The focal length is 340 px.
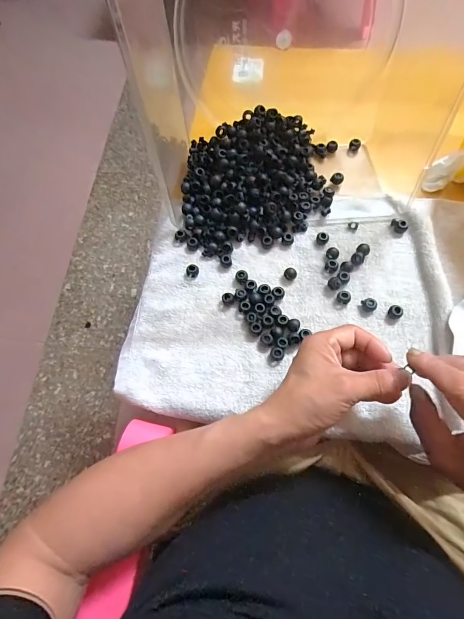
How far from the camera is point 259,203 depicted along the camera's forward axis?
426 mm

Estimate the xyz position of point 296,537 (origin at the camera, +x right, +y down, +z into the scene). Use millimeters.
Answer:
(65, 232, 343)

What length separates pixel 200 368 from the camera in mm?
381

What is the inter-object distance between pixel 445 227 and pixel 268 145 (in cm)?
24.6

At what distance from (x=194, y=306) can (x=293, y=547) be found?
274 millimetres

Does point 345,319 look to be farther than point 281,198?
No

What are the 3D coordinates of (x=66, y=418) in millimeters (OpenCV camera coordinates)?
(-427, 281, 872)

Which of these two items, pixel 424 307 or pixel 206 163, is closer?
pixel 424 307

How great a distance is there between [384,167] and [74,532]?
0.56 meters

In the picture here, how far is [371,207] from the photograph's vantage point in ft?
1.47

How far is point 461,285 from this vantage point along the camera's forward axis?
1.293 feet

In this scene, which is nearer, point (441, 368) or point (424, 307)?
point (441, 368)

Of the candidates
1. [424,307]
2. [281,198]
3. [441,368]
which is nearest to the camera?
[441,368]

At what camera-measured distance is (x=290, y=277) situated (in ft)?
1.34

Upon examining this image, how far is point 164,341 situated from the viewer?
394mm

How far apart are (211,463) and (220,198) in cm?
30.6

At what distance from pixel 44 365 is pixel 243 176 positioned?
76.7 cm

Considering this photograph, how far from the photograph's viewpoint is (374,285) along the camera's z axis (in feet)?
1.33

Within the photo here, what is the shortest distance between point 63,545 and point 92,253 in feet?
2.95

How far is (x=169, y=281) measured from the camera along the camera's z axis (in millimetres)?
421

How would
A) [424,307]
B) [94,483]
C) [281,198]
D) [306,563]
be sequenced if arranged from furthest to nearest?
[281,198]
[424,307]
[306,563]
[94,483]

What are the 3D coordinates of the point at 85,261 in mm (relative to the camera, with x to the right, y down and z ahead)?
(-439, -143, 1015)

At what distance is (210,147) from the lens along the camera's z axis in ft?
1.52
